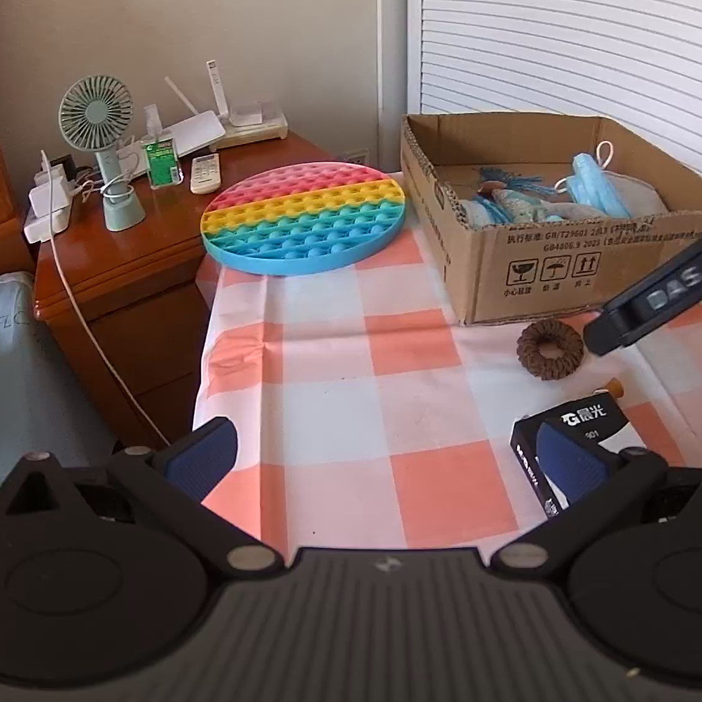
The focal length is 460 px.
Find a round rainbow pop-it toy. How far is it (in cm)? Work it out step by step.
Pixel: (315, 216)
Endpoints: (201, 231), (404, 206)
Size in the image = √((404 − 201)² + (231 − 206)²) = 205 px
Physical size ≈ 19.0 cm
Distance = focal length × physical size ÷ size in the image = 460 × 19.0 ÷ 205 = 42.6 cm
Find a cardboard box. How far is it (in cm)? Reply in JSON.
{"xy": [515, 272], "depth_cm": 28.4}
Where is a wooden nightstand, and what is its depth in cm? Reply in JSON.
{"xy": [142, 306], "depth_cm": 52.5}
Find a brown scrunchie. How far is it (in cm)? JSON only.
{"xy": [549, 330], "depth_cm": 29.1}
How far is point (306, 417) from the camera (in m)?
0.258
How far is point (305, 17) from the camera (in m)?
0.806
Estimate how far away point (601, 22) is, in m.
0.543
